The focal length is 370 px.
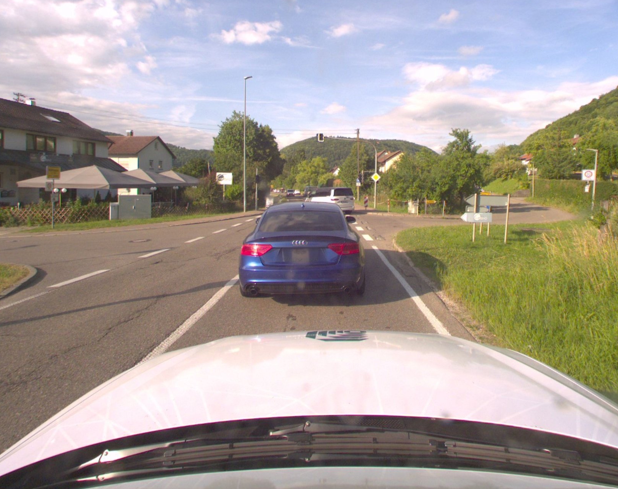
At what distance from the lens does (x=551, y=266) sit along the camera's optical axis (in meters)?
6.05

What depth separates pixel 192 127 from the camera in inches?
1714

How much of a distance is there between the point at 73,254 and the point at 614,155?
157 ft

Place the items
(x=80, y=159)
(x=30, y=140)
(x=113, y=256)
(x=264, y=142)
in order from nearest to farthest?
(x=113, y=256)
(x=30, y=140)
(x=80, y=159)
(x=264, y=142)

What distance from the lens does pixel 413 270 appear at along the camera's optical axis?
721 centimetres

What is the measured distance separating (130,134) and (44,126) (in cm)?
1993

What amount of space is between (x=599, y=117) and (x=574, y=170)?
1395 centimetres

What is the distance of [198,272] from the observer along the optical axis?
7657 mm

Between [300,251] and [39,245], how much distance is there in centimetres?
1368

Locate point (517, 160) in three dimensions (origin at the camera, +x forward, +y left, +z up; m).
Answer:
(74.19, -44.39, 17.53)

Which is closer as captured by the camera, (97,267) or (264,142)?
(97,267)

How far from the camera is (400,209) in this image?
30.7 meters

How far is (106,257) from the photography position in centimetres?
1042

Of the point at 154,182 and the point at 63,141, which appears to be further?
the point at 63,141

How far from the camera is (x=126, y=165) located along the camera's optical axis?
1955 inches

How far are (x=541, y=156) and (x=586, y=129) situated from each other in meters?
9.62

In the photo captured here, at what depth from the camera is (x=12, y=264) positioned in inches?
380

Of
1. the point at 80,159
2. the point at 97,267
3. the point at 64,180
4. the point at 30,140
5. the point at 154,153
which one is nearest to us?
the point at 97,267

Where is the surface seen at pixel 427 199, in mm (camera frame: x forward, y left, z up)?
(26522, -8754, 3284)

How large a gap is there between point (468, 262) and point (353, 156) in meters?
47.1

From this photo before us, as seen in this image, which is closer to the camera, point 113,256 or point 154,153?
point 113,256

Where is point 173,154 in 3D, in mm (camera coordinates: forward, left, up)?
(56295, 20575, 13718)

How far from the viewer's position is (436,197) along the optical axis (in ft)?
86.8
